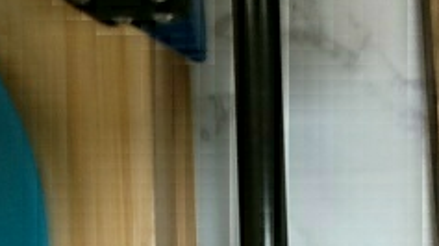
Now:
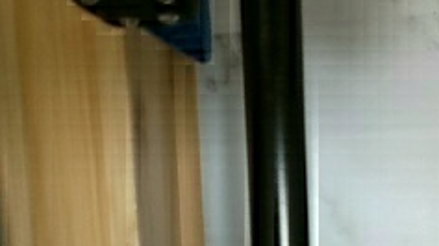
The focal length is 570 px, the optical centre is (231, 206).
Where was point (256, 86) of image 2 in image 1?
[245, 129]
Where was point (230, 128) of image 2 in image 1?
[220, 169]
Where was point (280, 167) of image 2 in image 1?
[264, 193]
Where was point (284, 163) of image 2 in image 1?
[267, 190]
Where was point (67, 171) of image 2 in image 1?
[100, 188]
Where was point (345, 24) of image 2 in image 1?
[316, 86]
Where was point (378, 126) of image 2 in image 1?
[345, 169]
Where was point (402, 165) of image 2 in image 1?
[366, 202]
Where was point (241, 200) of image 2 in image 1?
[229, 231]
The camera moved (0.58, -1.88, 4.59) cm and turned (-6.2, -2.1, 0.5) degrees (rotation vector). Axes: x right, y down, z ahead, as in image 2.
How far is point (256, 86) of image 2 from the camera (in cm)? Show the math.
Match in image 1: (245, 129)
Lens distortion: small
Without the rotation = (245, 129) rotated by (6.2, 2.1, -0.5) degrees = (266, 65)
Disparity in y = 65 − 86 = -21 px
Pixels from centre = 65 − 206 = -141 px
Depth = (focal length × move down − pixels from centre × move ahead) ÷ disparity = (570 × (-1.88) − (-141) × 4.59) ÷ (-21) = (-1071.6 − (-647.19)) ÷ (-21) = -424.41 ÷ (-21) = 20.2 cm
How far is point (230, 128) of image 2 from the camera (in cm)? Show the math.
Match in image 1: (220, 169)
Lens distortion: small
Without the rotation = (220, 169) rotated by (6.2, 2.1, -0.5) degrees = (240, 106)
Disparity in y = 106 − 128 = -22 px
Pixels from centre = 106 − 206 = -100 px
Depth = (focal length × move down − pixels from centre × move ahead) ÷ disparity = (570 × (-1.88) − (-100) × 4.59) ÷ (-22) = (-1071.6 − (-459)) ÷ (-22) = -612.6 ÷ (-22) = 27.8 cm
